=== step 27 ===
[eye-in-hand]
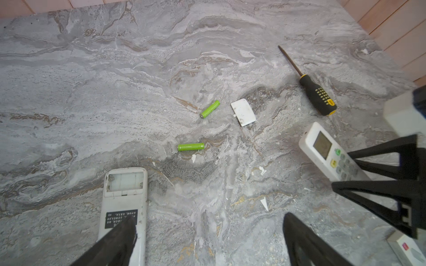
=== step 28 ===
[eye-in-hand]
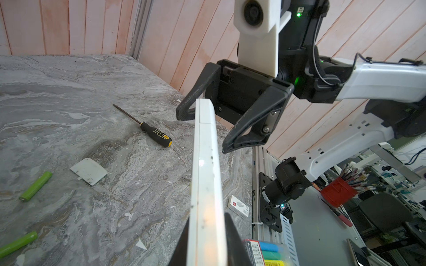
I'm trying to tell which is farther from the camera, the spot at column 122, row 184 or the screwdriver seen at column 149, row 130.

screwdriver seen at column 149, row 130

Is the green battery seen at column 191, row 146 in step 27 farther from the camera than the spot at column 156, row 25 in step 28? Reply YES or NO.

NO

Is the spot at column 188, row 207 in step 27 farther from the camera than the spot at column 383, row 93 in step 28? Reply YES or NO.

NO

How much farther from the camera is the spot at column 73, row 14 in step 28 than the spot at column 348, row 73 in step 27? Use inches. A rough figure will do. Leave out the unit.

3

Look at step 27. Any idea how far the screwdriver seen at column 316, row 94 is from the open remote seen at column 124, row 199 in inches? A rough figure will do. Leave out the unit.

15

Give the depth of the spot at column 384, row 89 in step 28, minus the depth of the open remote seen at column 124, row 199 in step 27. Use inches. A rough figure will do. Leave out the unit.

3

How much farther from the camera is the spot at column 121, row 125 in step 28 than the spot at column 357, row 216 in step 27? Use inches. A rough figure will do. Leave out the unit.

5

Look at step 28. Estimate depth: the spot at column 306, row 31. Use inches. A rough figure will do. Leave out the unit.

8

